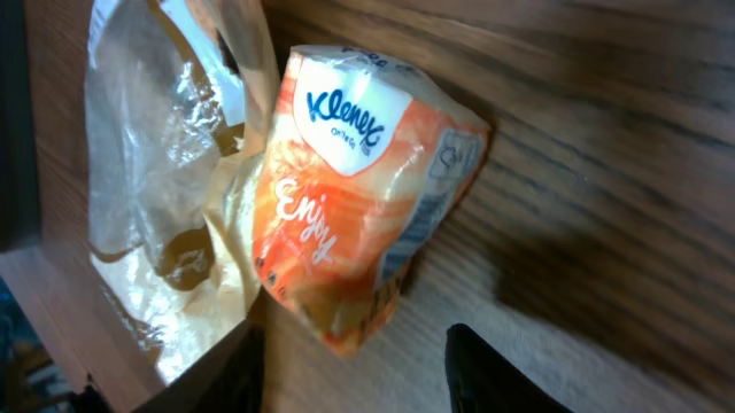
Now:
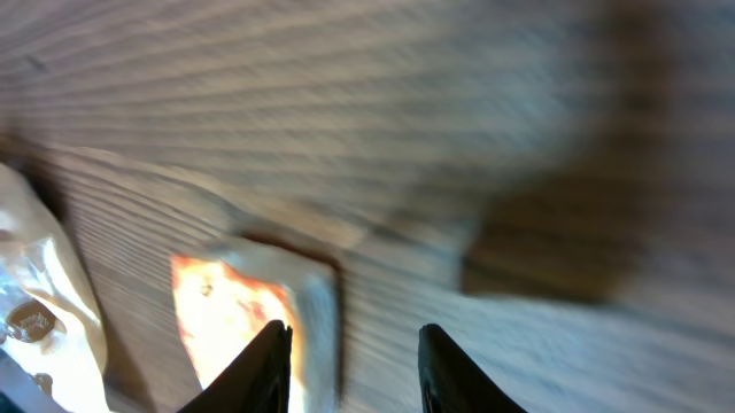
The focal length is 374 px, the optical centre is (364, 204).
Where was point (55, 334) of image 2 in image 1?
[206, 286]
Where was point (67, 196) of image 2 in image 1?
hidden
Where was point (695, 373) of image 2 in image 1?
out of view
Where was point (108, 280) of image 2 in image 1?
hidden
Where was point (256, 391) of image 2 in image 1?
on the gripper
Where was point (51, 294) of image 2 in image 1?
[230, 227]
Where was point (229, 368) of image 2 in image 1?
on the gripper
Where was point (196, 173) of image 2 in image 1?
out of view
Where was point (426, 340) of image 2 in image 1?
on the gripper
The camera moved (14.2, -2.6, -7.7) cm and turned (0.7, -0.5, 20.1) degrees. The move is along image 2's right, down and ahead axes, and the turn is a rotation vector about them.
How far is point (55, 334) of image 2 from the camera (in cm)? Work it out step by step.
Match in image 1: (206, 286)
Lens distortion: small
With the camera's turn undone = (206, 286) rotated by (-0.7, 0.5, -20.1) degrees = (248, 339)
Disparity in x = 248 - 55 = 193 px
Pixels from centre = 248 - 364 = -116 px
Depth = (focal length × move right - pixels from centre × move ahead) / disparity = (374 × 14.2 - (-116) × (-7.7)) / 193 = (5310.8 - 893.2) / 193 = 4417.6 / 193 = 22.9 cm
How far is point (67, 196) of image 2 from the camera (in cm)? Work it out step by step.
Match in image 1: hidden, so can't triangulate
Depth ≈ 20.1 cm
